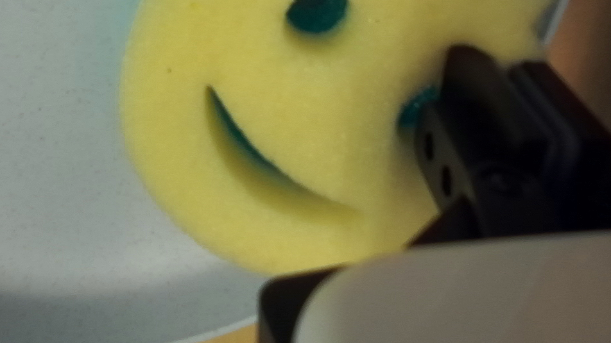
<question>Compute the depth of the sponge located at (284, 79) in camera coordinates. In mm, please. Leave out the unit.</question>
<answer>152</answer>
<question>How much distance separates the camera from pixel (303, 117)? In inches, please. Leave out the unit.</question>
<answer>6.2</answer>
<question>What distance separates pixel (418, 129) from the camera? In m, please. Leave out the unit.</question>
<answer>0.155</answer>
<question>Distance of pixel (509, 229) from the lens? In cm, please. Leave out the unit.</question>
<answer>10.7</answer>
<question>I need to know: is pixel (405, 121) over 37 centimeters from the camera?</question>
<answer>No.</answer>
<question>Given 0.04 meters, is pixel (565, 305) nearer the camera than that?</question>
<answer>No.</answer>
